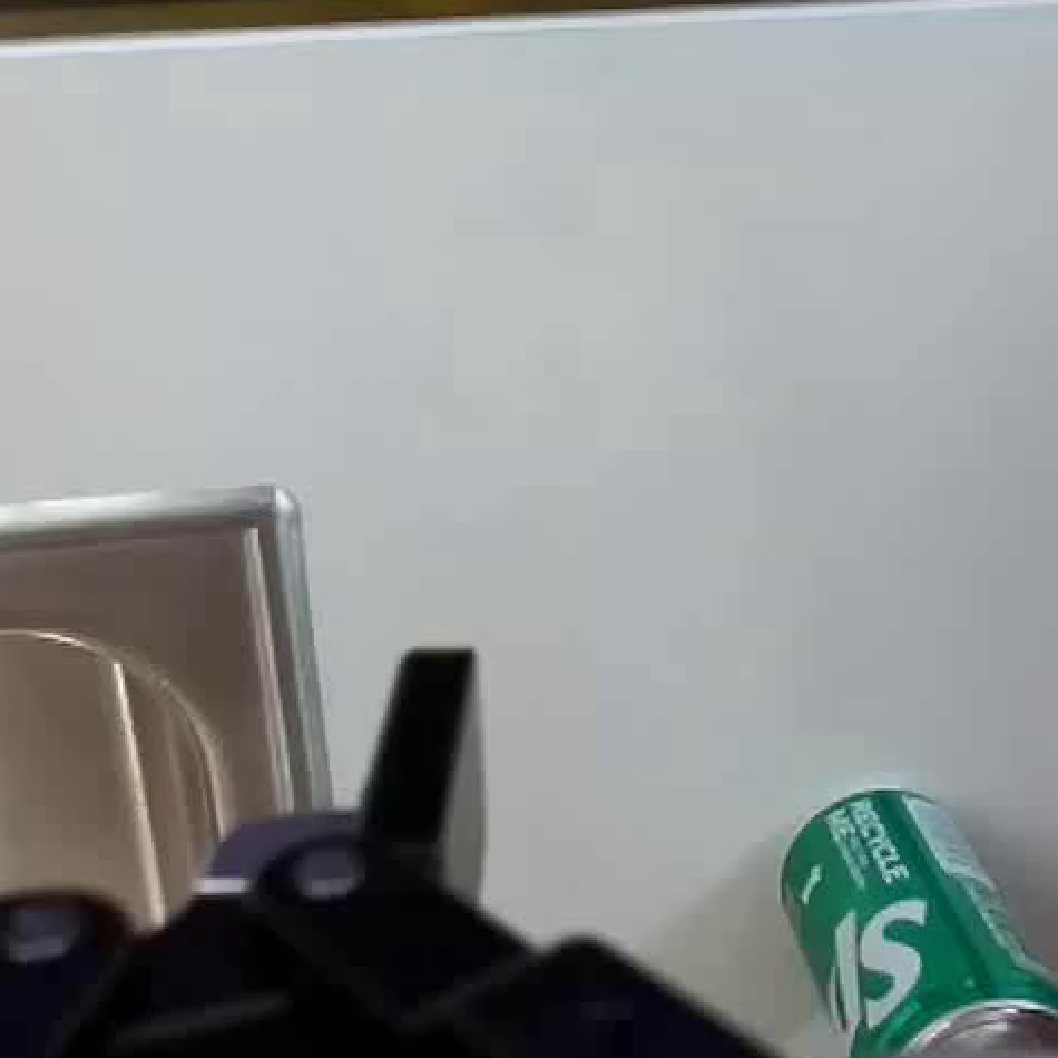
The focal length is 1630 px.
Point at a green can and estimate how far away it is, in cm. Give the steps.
Location: (921, 918)
Opposite edges: (814, 993), (1006, 903)
Apparent size = √((1006 − 814)² + (993 − 903)²) = 212 px
Physical size ≈ 5.6 cm
Distance from the camera = focal length × physical size / apparent size = 1630 × 5.6 / 212 = 43.1 cm
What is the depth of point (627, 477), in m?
0.432
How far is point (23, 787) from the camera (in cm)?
51.7
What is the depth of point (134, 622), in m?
0.428
